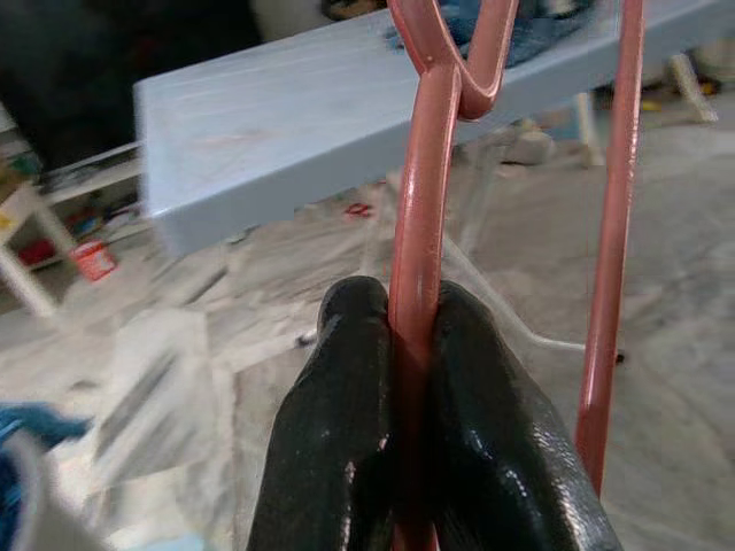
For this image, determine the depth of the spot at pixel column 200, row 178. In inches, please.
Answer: The camera is 15.2 in from the spot at pixel column 200, row 178.
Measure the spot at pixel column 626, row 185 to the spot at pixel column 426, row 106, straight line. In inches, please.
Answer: ~2.8 in
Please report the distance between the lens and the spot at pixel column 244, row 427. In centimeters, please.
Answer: About 108.4 cm.
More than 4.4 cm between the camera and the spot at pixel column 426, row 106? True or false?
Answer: true
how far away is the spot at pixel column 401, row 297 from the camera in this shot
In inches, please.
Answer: I'd estimate 3.0 in.
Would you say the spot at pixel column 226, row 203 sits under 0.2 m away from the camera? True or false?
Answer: false
